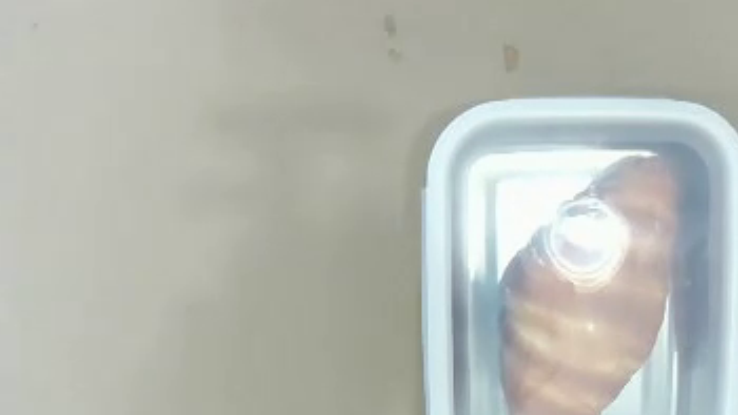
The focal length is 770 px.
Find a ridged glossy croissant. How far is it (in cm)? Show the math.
Position in the image: (585, 331)
Endpoints: (503, 298), (662, 312)
Size in the image = √((662 − 503)² + (312 − 298)²) = 160 px
Real size ≈ 7.0 cm
Depth = focal length × real size / size in the image = 770 × 7.0 / 160 = 33.7 cm
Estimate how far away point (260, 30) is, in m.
0.345
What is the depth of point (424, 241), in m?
0.357
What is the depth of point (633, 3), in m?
0.343
